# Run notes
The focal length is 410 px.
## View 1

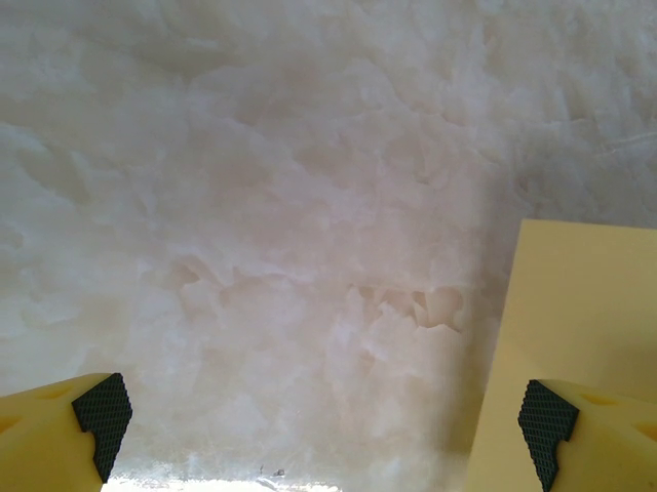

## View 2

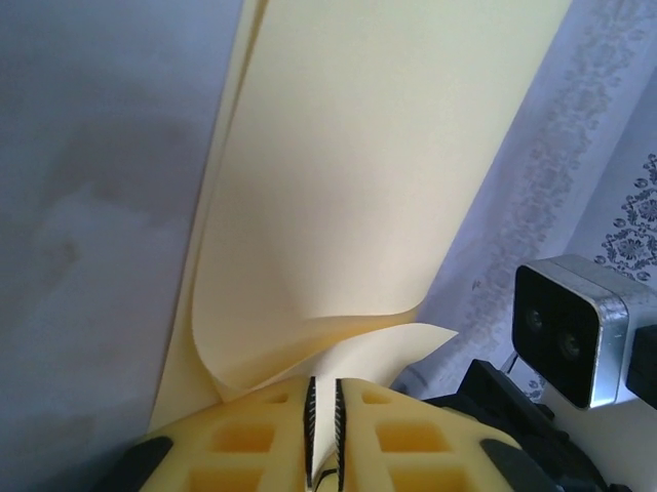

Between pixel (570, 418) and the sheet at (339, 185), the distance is 14.9 cm.
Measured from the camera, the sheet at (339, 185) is 7.5 cm away.
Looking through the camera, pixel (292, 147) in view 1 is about 20.6 cm away.
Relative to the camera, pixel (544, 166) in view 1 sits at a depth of 28.6 cm.
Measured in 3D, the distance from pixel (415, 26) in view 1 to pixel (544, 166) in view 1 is 13.6 cm.
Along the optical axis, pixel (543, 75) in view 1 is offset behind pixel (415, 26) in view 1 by 4.8 cm.
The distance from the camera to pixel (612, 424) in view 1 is 6.9 cm.
